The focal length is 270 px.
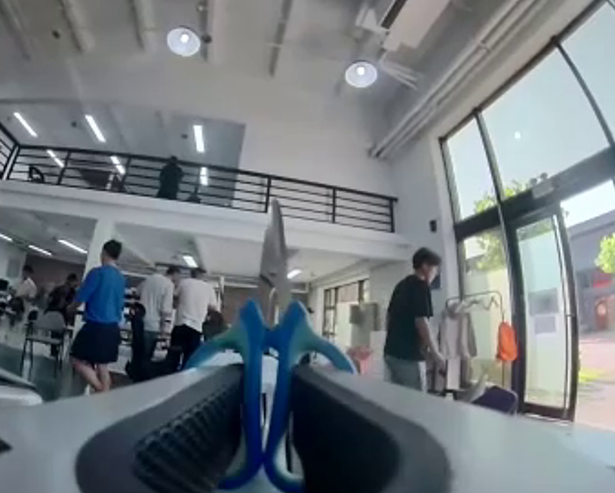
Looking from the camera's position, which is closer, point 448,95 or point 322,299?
point 448,95

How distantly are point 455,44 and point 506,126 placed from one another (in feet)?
5.691

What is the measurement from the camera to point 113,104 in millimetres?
4625

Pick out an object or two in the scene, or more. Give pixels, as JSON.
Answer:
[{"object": "blue-handled scissors", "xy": [272, 390]}]

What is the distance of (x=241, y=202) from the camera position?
4.810 meters

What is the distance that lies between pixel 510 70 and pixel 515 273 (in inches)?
115.51

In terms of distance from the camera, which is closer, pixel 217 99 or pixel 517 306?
pixel 517 306

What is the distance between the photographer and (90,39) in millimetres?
3864

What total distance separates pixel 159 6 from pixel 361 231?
5730 millimetres

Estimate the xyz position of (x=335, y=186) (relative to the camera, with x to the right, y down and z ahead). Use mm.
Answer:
(557, -1157, 5208)

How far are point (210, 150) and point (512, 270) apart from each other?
6.556 meters

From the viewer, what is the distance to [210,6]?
357.9 centimetres

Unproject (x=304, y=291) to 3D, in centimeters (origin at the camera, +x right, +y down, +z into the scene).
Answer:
(-7.5, 144.3, 860.3)

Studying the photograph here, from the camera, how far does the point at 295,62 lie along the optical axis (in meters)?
4.965

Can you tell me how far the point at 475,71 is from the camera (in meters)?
3.538

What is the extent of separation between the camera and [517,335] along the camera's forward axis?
2991mm

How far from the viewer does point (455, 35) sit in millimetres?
3750
